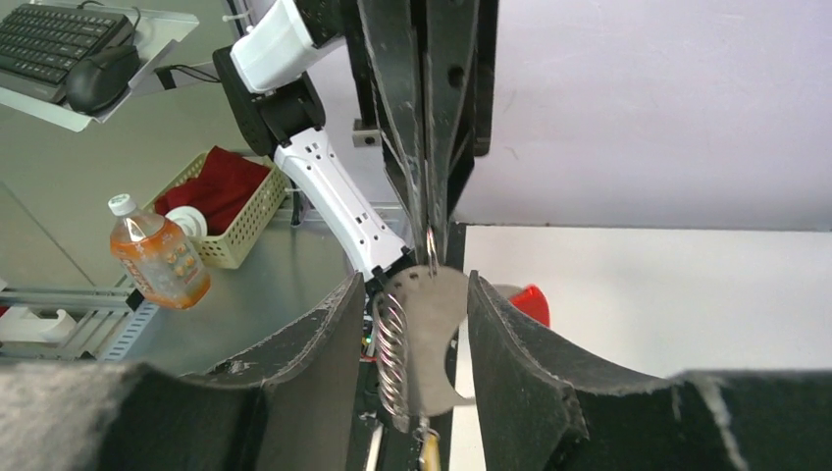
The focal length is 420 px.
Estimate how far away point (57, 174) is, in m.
1.128
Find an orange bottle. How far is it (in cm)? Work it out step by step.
Position in the image: (151, 247)
Edges: (114, 197), (193, 304)
Span in pixels = √((193 − 114)² + (304 − 197)²) = 133 px
True span ≈ 19.7 cm
Distance from the camera = focal length × true span / span in pixels = 420 × 19.7 / 133 = 62.2 cm
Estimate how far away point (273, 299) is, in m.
0.693
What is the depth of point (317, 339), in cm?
8.8
